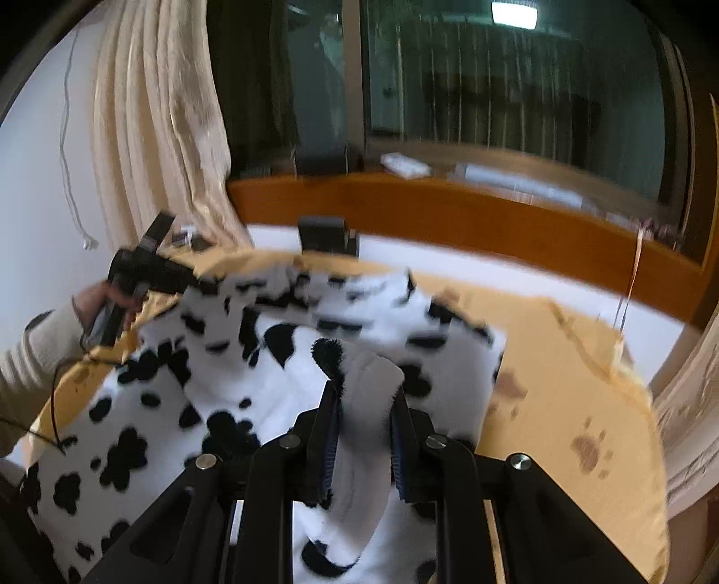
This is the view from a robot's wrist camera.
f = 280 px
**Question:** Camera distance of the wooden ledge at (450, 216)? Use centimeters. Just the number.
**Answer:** 40.5

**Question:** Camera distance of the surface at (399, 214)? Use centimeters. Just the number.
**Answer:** 44.3

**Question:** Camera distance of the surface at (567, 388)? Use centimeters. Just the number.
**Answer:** 24.8

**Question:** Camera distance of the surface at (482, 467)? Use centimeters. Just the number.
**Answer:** 6.8

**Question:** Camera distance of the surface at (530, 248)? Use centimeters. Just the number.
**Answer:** 36.8

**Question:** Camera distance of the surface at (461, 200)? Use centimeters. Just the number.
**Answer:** 38.1

